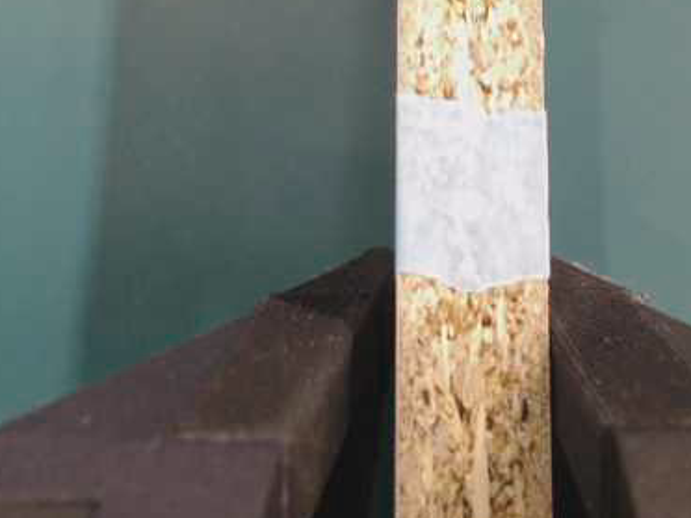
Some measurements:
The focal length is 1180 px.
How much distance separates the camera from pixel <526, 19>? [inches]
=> 5.0 inches
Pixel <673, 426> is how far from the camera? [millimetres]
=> 84 millimetres
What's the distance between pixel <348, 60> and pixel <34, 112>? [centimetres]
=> 4.5 centimetres
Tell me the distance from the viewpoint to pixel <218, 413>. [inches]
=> 3.6 inches
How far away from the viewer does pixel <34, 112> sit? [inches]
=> 6.6 inches
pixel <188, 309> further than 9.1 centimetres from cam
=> yes
